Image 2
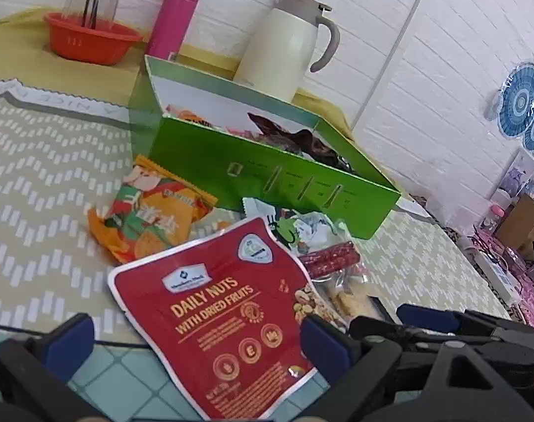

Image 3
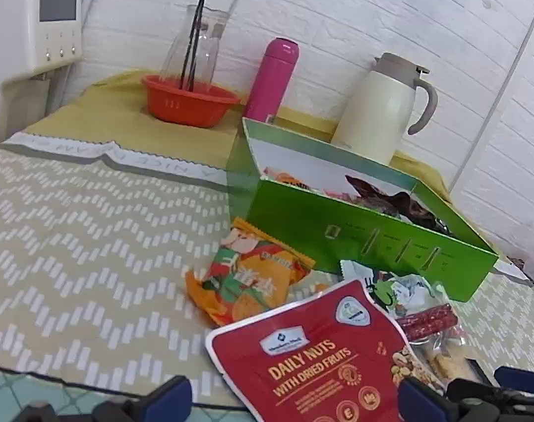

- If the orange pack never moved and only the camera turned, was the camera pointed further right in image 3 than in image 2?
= no
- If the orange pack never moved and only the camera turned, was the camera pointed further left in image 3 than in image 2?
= yes
